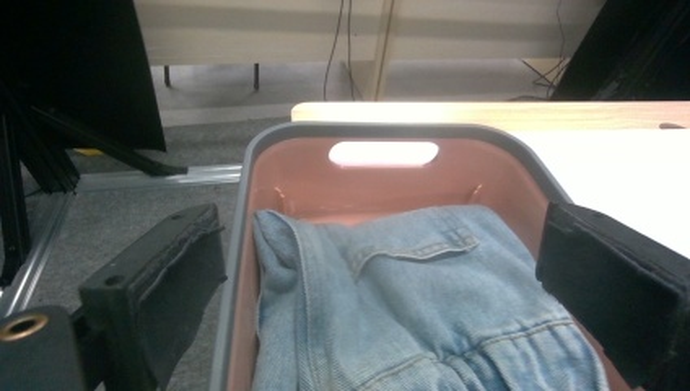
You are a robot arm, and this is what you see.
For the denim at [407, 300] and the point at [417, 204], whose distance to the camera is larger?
The point at [417, 204]
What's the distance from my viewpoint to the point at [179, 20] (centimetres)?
117.5cm
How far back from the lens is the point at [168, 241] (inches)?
2.8in
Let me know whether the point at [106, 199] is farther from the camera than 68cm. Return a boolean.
True
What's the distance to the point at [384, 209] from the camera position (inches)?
11.9in
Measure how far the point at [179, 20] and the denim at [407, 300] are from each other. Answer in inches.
51.9in
